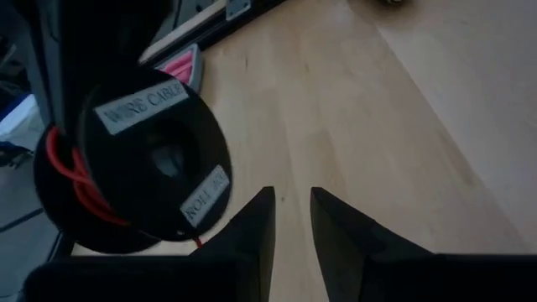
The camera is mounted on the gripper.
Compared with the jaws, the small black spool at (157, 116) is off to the left.
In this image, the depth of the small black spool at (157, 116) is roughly 104 mm.
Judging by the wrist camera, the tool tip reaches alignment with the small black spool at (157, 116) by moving up.
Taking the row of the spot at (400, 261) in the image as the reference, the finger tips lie above it.
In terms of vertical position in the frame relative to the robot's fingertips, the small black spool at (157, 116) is further up.
